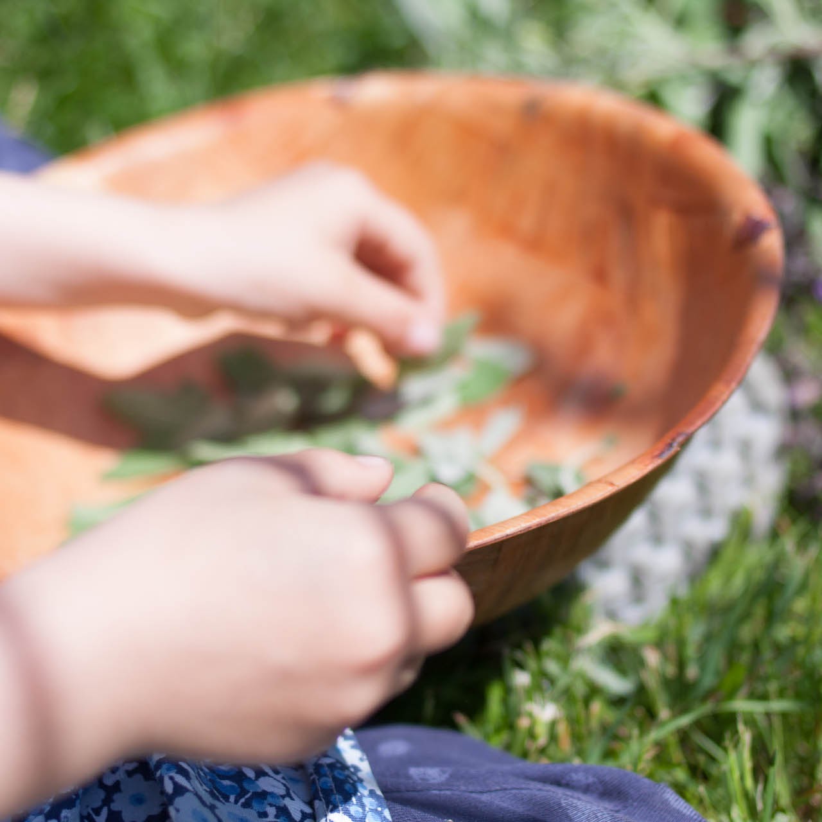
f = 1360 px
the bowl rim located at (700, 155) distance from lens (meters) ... 0.50
